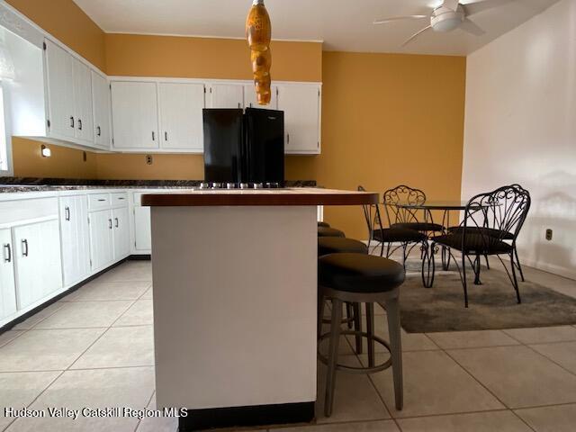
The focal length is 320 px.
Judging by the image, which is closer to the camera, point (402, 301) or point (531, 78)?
point (402, 301)

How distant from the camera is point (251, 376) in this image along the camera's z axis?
1160 mm

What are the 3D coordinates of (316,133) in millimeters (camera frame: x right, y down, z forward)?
(361, -1049, 4133)

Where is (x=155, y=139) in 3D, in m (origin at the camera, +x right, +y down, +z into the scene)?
(-1.63, -0.94, 3.97)

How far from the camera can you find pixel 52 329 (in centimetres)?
203

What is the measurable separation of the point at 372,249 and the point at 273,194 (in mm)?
3565

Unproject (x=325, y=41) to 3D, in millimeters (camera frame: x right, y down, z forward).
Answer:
(483, -2253, 4195)

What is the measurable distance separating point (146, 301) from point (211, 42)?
3197 millimetres

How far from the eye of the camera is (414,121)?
186 inches

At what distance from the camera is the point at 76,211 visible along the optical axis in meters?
2.71

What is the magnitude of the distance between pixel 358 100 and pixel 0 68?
153 inches

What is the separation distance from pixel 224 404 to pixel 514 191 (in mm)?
2677

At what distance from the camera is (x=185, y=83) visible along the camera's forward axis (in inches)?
155

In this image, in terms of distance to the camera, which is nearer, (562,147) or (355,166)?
(562,147)

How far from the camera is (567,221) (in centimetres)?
312

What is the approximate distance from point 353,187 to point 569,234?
2.46 meters

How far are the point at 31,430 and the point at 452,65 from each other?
5.66 m

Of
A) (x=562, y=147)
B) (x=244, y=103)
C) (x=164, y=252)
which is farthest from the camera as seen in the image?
(x=244, y=103)

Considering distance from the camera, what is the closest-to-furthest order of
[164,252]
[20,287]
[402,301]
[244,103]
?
[164,252]
[20,287]
[402,301]
[244,103]

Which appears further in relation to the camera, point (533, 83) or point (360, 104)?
point (360, 104)

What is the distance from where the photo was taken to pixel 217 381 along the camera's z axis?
1.15 m

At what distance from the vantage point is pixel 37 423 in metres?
1.24

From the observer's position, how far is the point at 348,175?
4.69 m
